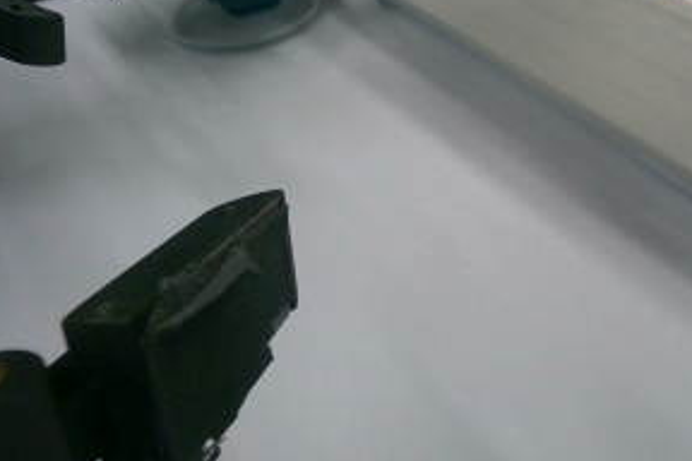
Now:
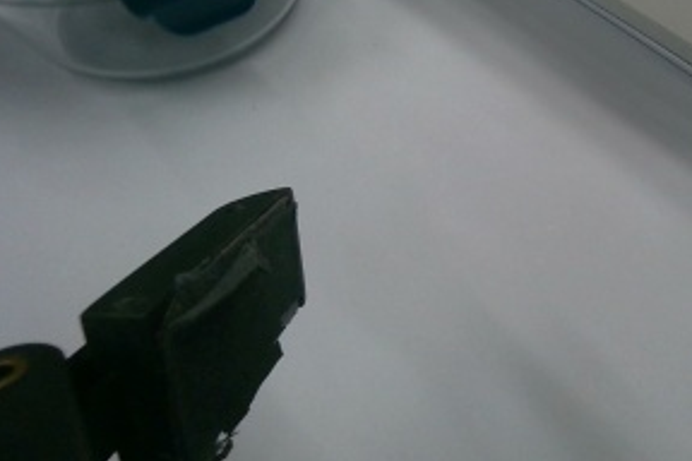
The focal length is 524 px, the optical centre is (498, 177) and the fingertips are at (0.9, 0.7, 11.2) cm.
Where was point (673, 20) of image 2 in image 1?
[665, 142]
